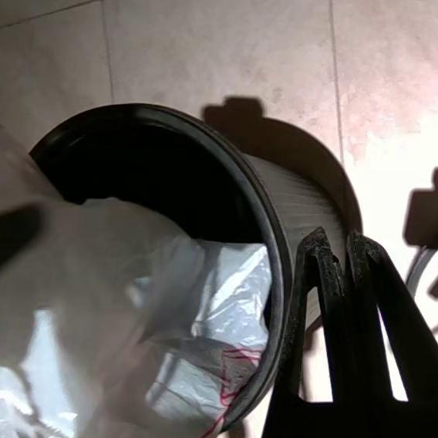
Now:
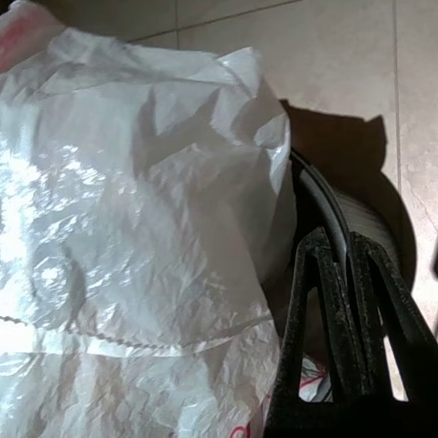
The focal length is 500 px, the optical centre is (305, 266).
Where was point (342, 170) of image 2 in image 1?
[284, 145]
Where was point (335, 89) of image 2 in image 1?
[271, 60]
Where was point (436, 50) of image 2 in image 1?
[373, 15]
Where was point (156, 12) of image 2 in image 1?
out of view
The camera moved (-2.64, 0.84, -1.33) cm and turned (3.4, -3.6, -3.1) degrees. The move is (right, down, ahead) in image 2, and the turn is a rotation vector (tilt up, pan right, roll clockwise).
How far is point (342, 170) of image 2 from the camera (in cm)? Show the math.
Match in image 1: (284, 145)
Lens distortion: small
Corrected for the turn = (284, 145) rotated by (-3.4, 3.6, 3.1) degrees = (321, 176)
Parallax in x = 321 - 342 = -21 px
Pixels from centre = 321 - 305 = 16 px
Depth = (focal length × move right - pixels from centre × move ahead) / parallax = (500 × (-2.64) - 16 × (-1.33)) / (-21) = (-1320 - (-21.28)) / (-21) = -1298.72 / (-21) = 61.8 cm
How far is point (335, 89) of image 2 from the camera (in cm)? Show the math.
Match in image 1: (271, 60)
Lens distortion: small
Corrected for the turn = (271, 60) rotated by (-3.4, 3.6, 3.1) degrees = (313, 94)
Parallax in x = 313 - 335 = -22 px
Pixels from centre = 313 - 305 = 8 px
Depth = (focal length × move right - pixels from centre × move ahead) / parallax = (500 × (-2.64) - 8 × (-1.33)) / (-22) = (-1320 - (-10.64)) / (-22) = -1309.36 / (-22) = 59.5 cm
